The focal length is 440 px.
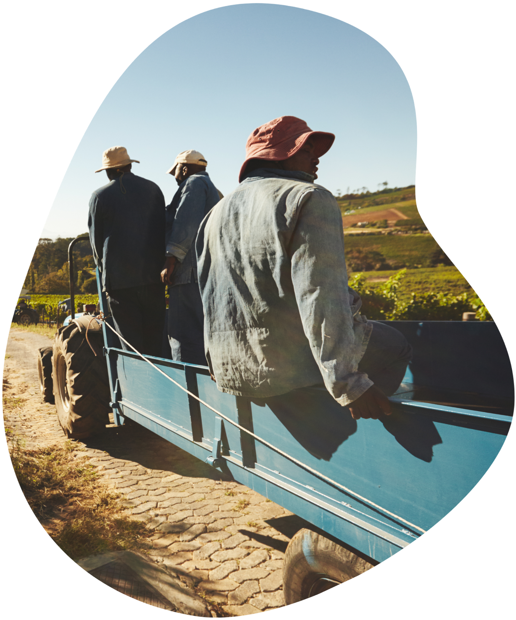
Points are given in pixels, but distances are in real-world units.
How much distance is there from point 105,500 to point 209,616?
468 mm

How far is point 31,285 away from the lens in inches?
62.3

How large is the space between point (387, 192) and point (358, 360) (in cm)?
51

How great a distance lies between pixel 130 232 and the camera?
211 cm

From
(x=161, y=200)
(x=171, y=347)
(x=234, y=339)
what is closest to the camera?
(x=234, y=339)

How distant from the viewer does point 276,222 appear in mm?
1286

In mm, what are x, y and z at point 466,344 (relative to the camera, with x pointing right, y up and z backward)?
(1229, -205, -2592)

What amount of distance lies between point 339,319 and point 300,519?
74 cm

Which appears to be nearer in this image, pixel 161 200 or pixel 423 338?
pixel 161 200

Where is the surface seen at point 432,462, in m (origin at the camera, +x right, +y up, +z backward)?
(0.40, -0.35, -1.01)

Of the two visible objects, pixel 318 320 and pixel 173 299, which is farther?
pixel 173 299

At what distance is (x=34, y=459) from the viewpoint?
4.91 feet

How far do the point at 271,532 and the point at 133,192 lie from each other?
1430mm

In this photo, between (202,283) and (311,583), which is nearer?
(311,583)

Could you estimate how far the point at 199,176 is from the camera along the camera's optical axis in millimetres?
2059

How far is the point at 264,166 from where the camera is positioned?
146 cm

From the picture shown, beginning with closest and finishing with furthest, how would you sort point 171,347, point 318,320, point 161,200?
point 318,320, point 161,200, point 171,347

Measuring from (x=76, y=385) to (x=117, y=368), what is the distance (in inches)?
9.5

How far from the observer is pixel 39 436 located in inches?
62.6

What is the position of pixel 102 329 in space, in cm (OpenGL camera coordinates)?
(-94, -12, -266)

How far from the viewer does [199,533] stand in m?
1.31

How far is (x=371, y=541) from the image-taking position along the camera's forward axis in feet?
3.71

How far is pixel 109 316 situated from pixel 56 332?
64cm
